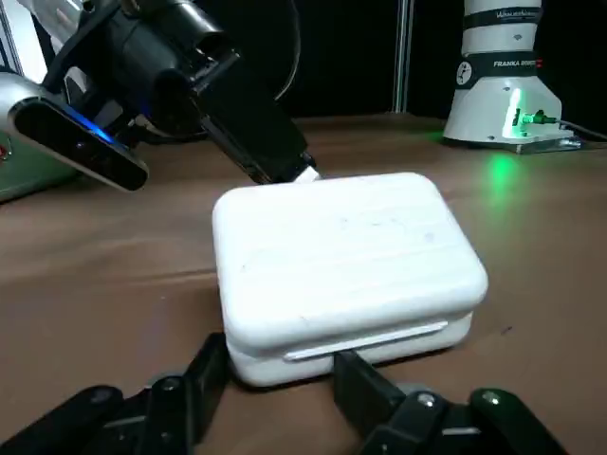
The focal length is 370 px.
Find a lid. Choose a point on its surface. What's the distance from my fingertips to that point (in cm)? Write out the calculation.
Where the fingertips would meet: pixel (285, 352), depth ≈ 15.6 cm
Lid: pixel (325, 260), depth ≈ 14.8 cm
Forward = object depth - fingertip depth = 14.8 - 15.6 = -0.8 cm
Right of the fingertips ≈ 1.7 cm
Down from the fingertips ≈ -4.0 cm
Straight-line distance = √(forward² + right² + down²) = √((-0.8)² + 1.7² + (-4.0)²) = 4.4 cm
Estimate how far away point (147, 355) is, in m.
0.17
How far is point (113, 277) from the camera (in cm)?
23.8
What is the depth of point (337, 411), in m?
0.14
